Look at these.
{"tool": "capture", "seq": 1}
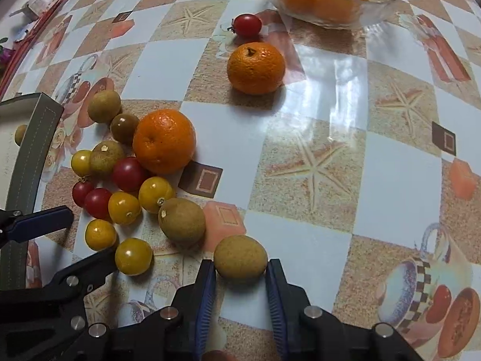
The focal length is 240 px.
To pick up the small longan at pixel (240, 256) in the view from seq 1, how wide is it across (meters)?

0.027 m

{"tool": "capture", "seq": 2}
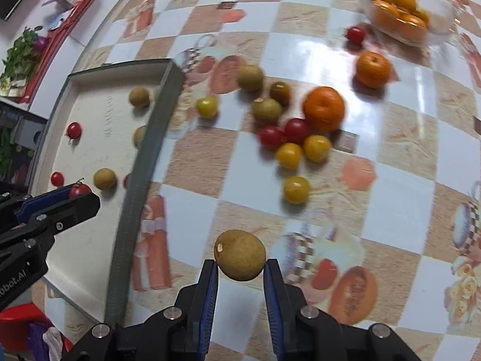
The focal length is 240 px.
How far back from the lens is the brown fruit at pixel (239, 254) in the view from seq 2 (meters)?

0.108 m

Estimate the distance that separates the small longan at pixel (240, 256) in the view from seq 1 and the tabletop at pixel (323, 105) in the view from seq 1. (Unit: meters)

0.108 m

